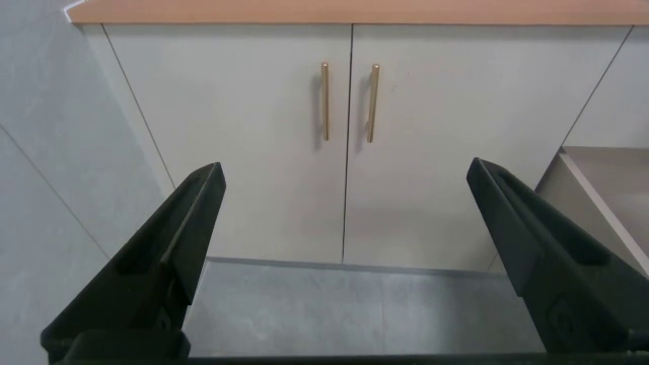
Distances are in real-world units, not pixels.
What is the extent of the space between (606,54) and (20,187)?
0.85 metres

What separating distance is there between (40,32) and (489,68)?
2.125 feet

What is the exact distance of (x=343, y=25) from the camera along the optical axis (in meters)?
0.48

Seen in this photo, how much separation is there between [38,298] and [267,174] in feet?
1.38

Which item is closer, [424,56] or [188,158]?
[424,56]

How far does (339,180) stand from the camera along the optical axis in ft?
2.32

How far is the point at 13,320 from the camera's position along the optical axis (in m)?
0.42

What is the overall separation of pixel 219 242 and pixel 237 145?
35.9 cm

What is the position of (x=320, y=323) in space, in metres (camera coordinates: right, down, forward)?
(-0.005, 0.393, 0.925)

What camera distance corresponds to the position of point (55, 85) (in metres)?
0.47

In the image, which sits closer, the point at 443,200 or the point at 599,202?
the point at 599,202

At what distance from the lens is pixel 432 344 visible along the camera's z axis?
87.8cm

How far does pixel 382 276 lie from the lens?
103.1 cm

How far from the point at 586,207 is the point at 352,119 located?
1.396 feet

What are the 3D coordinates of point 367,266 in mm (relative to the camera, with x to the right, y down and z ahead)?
(128, 231, 937)

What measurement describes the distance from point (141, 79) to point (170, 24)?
125mm

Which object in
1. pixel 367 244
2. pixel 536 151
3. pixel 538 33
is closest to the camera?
pixel 538 33

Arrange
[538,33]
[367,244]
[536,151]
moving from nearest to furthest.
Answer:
[538,33], [536,151], [367,244]

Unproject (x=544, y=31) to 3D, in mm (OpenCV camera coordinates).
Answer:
(318, -219, 464)

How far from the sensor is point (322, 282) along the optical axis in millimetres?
1022

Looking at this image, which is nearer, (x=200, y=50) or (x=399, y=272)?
(x=200, y=50)

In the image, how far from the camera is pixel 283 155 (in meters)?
0.67

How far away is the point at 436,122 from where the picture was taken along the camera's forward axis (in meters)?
0.58
